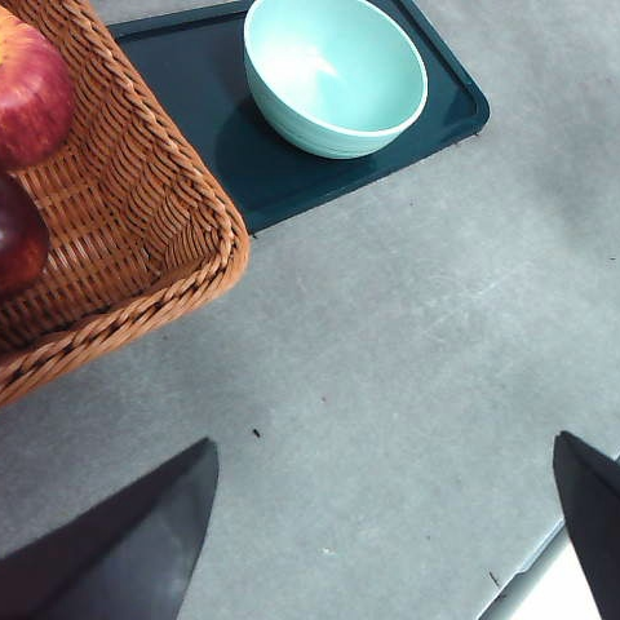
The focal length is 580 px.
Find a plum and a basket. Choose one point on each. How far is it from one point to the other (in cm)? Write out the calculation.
Plum: at (3, 233), depth ≈ 24.7 cm
Basket: at (160, 169), depth ≈ 30.1 cm
Gap across the image ≈ 6.0 cm
Depth gap = 30.1 - 24.7 = 5.4 cm
Straight-line distance = √(gap across the image² + depth gap²) = √(6.0² + 5.4²) = 8.1 cm
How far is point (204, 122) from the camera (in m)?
0.379
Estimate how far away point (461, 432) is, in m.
0.368
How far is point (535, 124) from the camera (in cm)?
51.3
